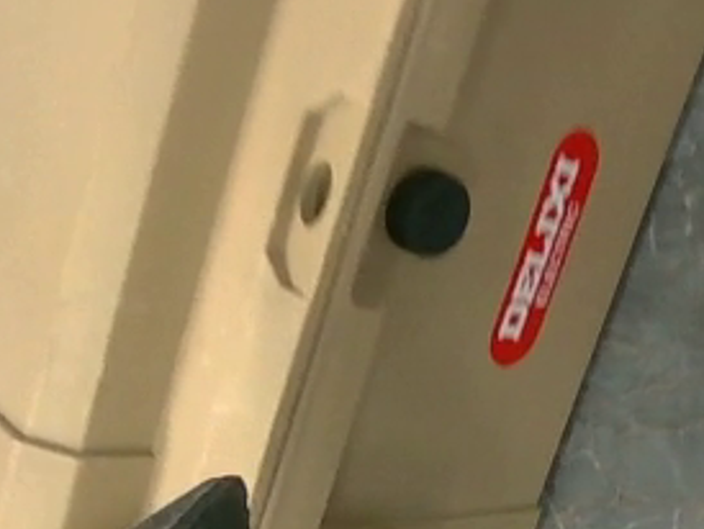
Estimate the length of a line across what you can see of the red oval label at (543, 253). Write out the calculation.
Real span: about 7.9 cm
Endpoints: (504, 366), (586, 131)
Apparent span = sqrt((586 - 504)^2 + (366 - 131)^2) = 249 px
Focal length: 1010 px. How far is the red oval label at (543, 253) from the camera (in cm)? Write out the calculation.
Depth = focal length * real span / apparent span = 1010 * 7.9 / 249 = 32.0 cm
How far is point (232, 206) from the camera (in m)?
0.223
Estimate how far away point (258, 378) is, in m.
0.226
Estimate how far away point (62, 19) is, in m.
0.222
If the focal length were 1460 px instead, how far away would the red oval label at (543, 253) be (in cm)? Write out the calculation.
Depth = focal length * real span / apparent span = 1460 * 7.9 / 249 = 46.3 cm
